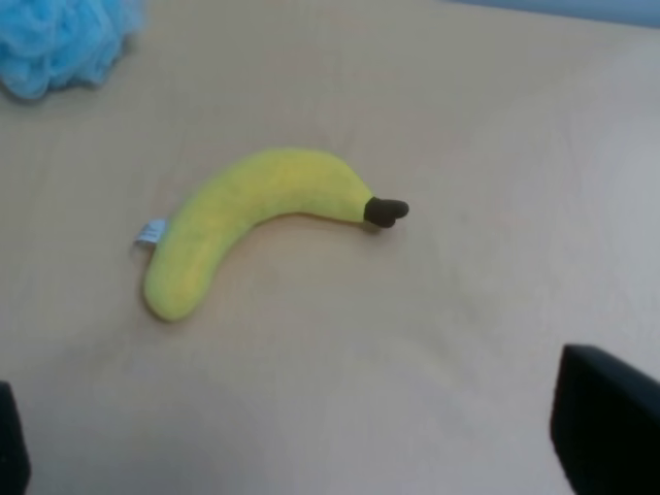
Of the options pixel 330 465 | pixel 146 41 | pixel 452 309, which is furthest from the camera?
pixel 146 41

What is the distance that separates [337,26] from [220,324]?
31.3cm

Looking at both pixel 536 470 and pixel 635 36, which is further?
pixel 635 36

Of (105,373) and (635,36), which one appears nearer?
(105,373)

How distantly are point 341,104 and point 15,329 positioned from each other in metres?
0.29

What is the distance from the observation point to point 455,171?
48.2 cm

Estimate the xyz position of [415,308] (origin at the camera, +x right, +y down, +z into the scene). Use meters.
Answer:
(0.052, 0.032, 0.414)

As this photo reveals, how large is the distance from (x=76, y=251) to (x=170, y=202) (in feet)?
0.23

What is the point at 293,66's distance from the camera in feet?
1.77

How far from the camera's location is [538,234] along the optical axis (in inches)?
17.77

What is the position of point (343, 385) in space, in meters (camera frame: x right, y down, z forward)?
(0.005, 0.075, 0.383)

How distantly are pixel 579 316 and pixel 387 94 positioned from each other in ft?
0.78

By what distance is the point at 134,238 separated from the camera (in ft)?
1.43

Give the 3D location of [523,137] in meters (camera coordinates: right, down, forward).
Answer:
(0.149, -0.098, 0.505)

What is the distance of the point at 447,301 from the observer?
1.371 ft

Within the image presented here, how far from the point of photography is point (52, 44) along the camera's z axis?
0.46 meters

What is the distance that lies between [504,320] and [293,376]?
0.466 ft

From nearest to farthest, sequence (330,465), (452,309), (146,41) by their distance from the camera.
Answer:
(330,465) → (452,309) → (146,41)

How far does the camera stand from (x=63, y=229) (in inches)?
17.24

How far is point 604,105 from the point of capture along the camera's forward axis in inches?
20.77

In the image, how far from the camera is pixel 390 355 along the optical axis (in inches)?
15.54

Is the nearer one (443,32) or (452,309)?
(452,309)

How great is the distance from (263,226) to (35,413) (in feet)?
0.60
